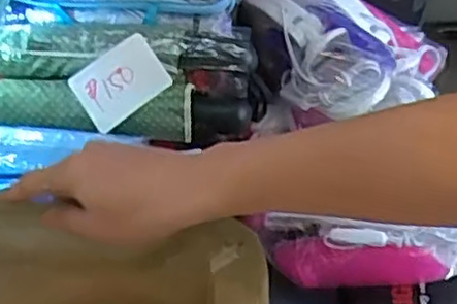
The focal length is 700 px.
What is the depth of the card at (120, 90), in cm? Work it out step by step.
Endpoints: (83, 109), (156, 55)
Real size ≈ 9.0 cm
Size in the image = √((156 - 83)² + (109 - 55)²) = 91 px
Depth = focal length × real size / size in the image = 700 × 9.0 / 91 = 69.2 cm
